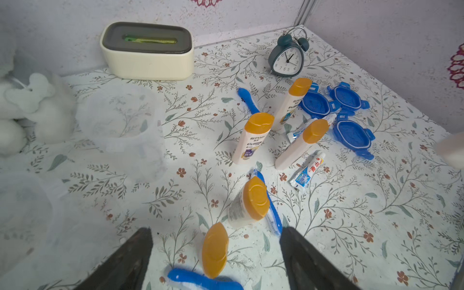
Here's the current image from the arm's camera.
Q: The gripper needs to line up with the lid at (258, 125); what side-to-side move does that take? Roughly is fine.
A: Right by 5 cm.
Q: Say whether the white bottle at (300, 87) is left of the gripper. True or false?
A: False.
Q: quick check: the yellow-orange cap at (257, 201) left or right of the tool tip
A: Right.
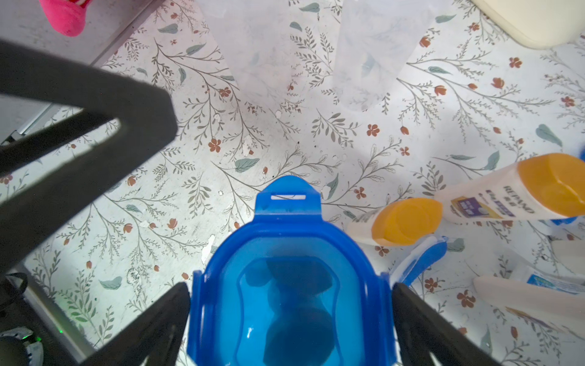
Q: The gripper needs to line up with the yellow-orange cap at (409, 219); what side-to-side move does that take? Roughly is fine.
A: Right by 7 cm.
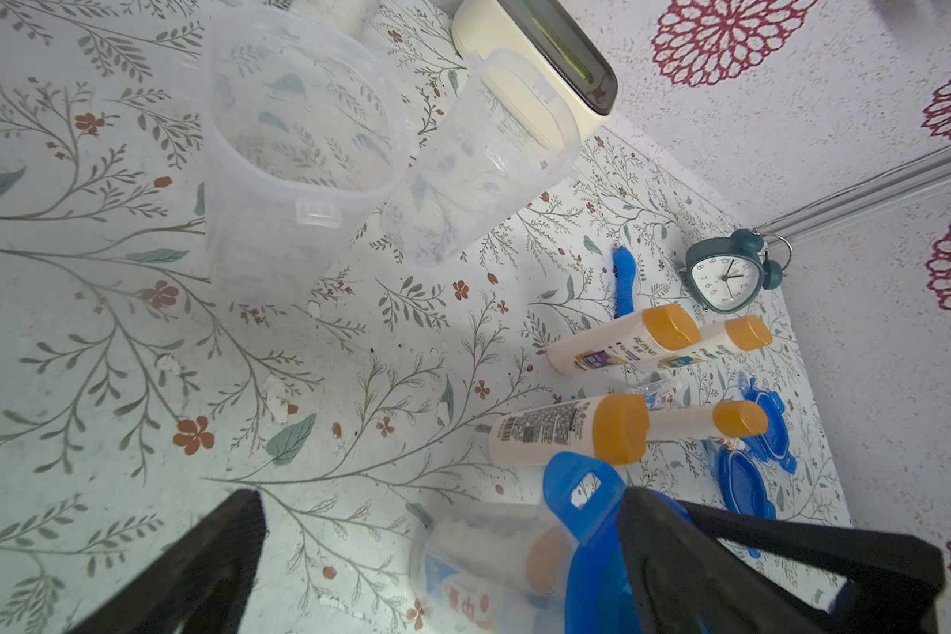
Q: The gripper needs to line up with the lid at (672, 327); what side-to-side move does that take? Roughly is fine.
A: Right by 16 cm.
